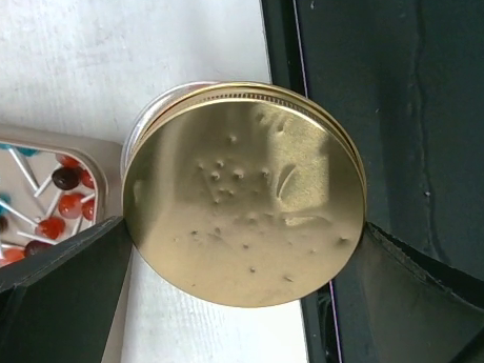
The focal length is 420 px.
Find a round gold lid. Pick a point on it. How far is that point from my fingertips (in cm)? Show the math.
Where the fingertips would meet: pixel (241, 230), depth ≈ 14.9 cm
Round gold lid: pixel (244, 190), depth ≈ 13.1 cm
Ahead = object depth − fingertip depth = 13.1 − 14.9 = -1.8 cm
Right of the fingertips ≈ 0.1 cm
Down from the fingertips ≈ -1.4 cm
Total distance = √(ahead² + right² + down²) = √((-1.8)² + 0.1² + (-1.4)²) = 2.3 cm
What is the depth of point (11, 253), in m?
0.253
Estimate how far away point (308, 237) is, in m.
0.137
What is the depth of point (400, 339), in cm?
10.4
